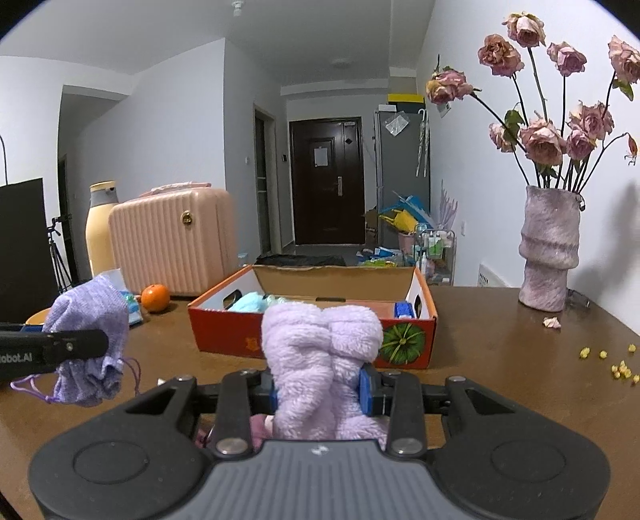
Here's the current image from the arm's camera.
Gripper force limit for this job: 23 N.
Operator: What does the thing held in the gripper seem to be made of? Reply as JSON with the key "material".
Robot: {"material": "fluffy fabric"}
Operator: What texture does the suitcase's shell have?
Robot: Vertical ridges
Operator: Say whether pixel (145, 75) is located less than 5m from the camera that shot this. (Y/N)
Robot: Y
Operator: distance between pixel (551, 280) and the open orange cardboard box at (224, 336), in m? Number only.
Robot: 0.6
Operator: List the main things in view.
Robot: Suitcase, open box, towel, flowers in a vase, orange fruit, bottle, drawstring pouch, tripod, door
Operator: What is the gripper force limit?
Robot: 23 N
